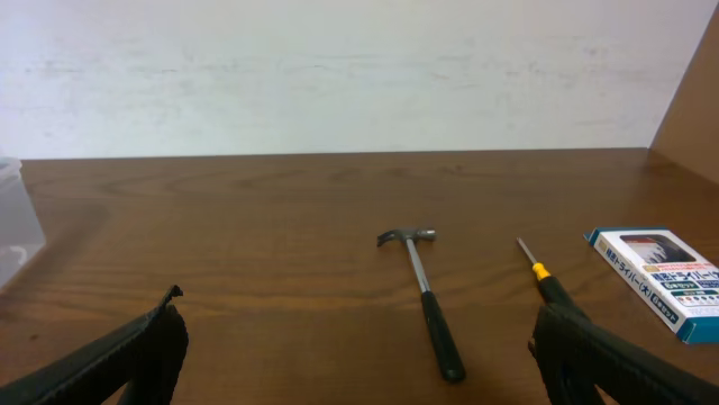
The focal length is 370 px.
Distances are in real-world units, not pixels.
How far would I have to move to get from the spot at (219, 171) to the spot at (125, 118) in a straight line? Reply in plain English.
In the real scene, the spot at (219, 171) and the spot at (125, 118) are separated by 17.5 centimeters, point to point.
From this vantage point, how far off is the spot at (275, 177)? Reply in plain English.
From the viewpoint of this photo, the spot at (275, 177) is 54.2 centimeters away.
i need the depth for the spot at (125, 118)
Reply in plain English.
Relative to the camera, the spot at (125, 118) sits at a depth of 56.7 centimeters.
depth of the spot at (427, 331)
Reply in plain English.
Along the camera's viewing axis, the spot at (427, 331) is 30.1 centimeters out.
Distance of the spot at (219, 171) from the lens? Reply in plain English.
The estimated depth of the spot at (219, 171) from the camera is 55.7 centimeters.
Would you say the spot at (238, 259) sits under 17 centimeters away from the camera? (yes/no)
no
